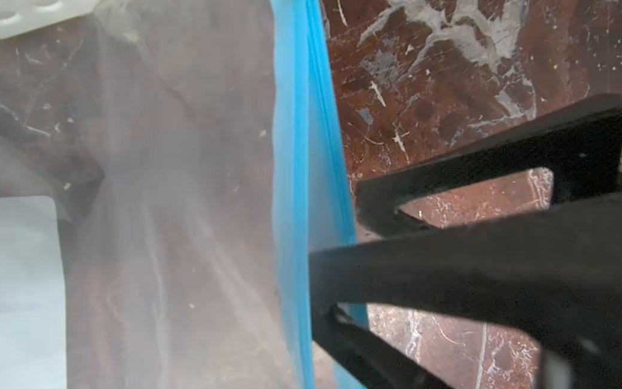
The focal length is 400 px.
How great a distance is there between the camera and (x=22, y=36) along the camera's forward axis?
161mm

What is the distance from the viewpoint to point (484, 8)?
200mm

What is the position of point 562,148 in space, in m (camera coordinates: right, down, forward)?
(0.068, -0.012, 0.108)

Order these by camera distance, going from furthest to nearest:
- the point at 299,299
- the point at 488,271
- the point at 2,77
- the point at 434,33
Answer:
the point at 434,33 > the point at 2,77 > the point at 299,299 > the point at 488,271

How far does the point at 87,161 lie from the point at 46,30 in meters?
0.051

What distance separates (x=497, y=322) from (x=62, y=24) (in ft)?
0.606

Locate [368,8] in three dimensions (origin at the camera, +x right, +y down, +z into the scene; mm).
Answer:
(27, -82, 188)

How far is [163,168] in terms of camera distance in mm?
175

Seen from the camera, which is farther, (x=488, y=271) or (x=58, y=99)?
(x=58, y=99)

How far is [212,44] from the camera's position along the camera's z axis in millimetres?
175

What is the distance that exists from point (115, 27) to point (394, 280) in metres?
0.155

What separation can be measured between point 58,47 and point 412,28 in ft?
0.511

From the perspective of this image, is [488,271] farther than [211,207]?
No

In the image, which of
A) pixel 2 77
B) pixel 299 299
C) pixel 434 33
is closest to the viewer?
pixel 299 299

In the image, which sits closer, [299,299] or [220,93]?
[299,299]

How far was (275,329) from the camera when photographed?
0.191 m

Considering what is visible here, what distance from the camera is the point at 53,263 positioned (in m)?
0.169

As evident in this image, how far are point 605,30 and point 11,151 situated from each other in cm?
29.2

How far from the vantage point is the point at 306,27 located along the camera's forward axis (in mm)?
93

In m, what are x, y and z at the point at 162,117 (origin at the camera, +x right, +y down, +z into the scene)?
(-0.064, -0.031, 0.173)

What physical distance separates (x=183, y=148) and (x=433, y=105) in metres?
0.121

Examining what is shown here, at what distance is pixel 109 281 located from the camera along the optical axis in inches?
6.86

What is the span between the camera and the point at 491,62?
203mm
